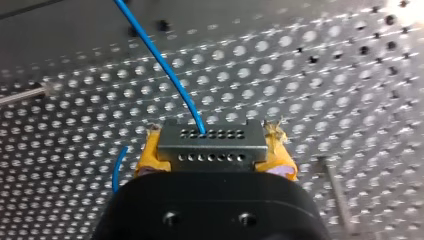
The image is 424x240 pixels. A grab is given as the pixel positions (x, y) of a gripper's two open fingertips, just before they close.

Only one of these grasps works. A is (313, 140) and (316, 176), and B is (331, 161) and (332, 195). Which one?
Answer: B

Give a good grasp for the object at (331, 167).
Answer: [[317, 179], [347, 177]]

